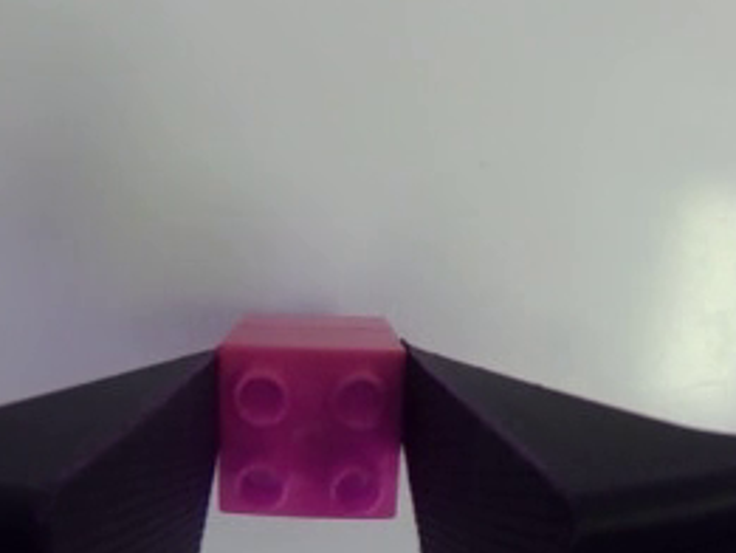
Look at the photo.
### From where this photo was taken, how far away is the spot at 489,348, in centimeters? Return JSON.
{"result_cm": 16.8}

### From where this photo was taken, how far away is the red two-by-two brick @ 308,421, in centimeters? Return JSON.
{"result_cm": 11.0}

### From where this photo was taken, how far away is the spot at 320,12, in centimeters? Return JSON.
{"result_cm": 16.8}

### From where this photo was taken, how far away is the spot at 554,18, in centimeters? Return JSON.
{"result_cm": 16.3}

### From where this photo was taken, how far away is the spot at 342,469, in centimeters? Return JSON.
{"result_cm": 11.1}

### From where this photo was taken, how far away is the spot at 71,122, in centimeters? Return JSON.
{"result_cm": 17.5}

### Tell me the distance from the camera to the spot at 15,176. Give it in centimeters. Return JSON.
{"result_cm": 17.7}

